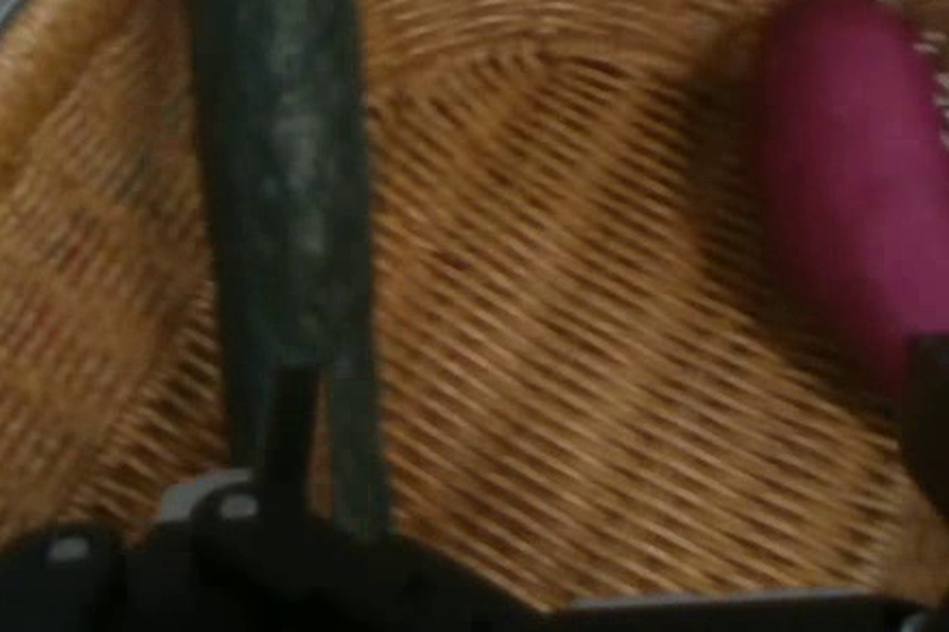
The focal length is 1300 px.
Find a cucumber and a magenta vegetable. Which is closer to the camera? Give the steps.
Cucumber: at (270, 67), depth ≈ 25.7 cm
Magenta vegetable: at (872, 198), depth ≈ 29.2 cm
Compare the depths: 25.7 < 29.2
Closer: cucumber
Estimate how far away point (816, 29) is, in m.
0.312
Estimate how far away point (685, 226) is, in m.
0.330
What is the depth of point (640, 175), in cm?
33.6
